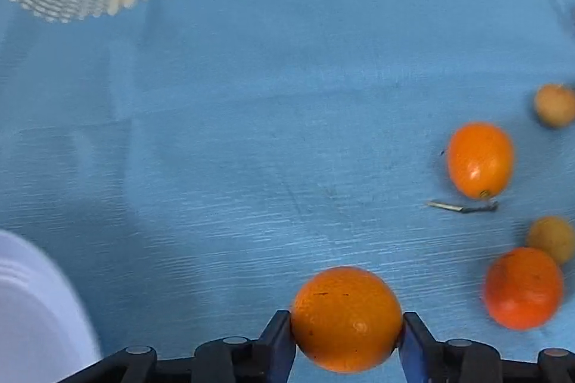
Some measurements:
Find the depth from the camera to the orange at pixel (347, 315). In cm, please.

Approximately 12.5cm.

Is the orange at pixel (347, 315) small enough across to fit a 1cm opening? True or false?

false

